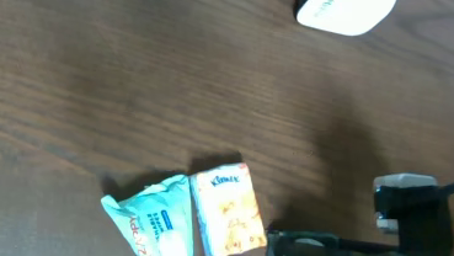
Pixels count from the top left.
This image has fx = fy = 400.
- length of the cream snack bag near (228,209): 7.3 centimetres
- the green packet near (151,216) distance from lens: 31.6 centimetres
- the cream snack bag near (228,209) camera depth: 33.7 centimetres
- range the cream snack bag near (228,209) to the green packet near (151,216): 6.6 centimetres
